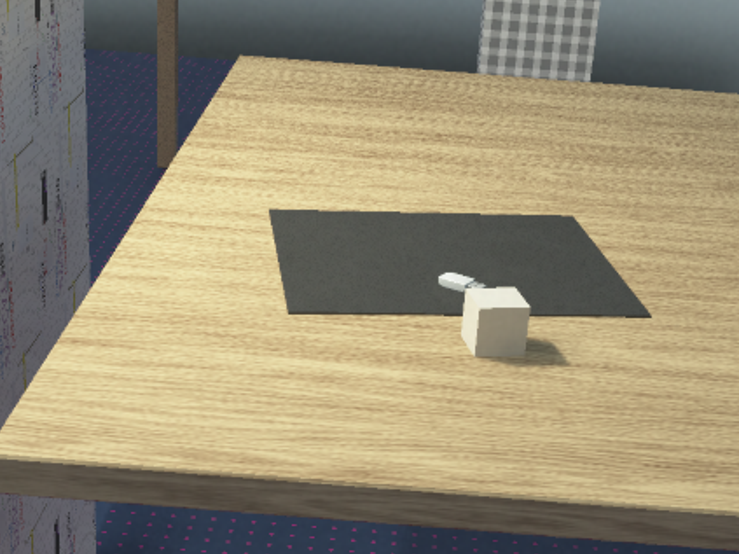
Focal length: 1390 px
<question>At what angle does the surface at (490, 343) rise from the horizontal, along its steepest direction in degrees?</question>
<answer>90 degrees</answer>
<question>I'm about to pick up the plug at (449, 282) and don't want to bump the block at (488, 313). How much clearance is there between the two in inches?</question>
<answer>3 inches</answer>
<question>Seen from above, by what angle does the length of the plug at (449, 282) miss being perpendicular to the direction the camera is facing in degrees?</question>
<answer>33 degrees</answer>
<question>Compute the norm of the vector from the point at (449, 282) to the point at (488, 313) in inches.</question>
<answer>5 inches</answer>
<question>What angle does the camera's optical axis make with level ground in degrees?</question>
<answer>21 degrees</answer>
